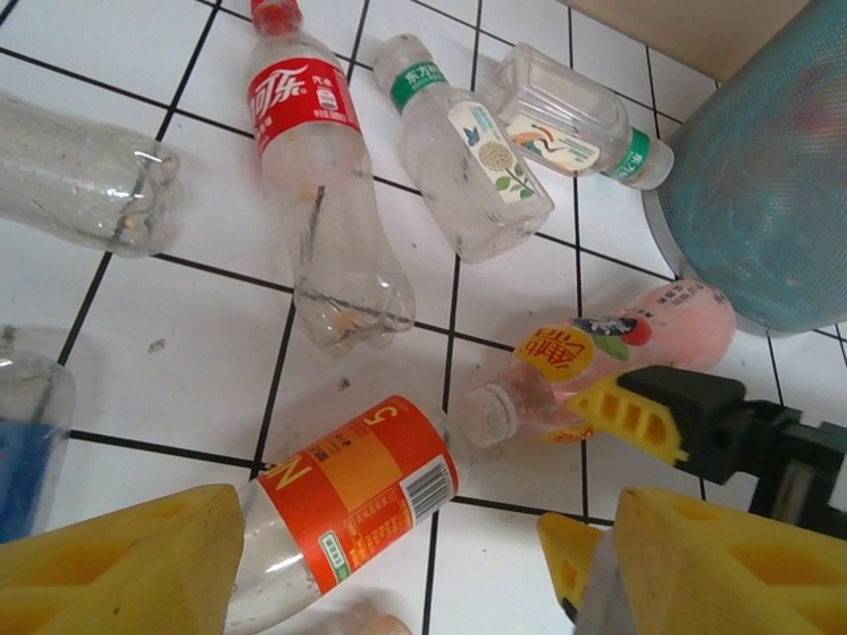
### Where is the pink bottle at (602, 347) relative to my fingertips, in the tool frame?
3.9 in right / 2.8 in down / 7.4 in forward

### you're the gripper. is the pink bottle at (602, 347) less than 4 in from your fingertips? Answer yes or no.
No

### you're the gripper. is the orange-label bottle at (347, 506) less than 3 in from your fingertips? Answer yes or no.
No

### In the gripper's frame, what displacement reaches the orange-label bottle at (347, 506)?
1.3 in left / 3.6 in down / 3.5 in forward

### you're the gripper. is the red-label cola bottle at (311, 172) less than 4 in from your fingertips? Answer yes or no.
No

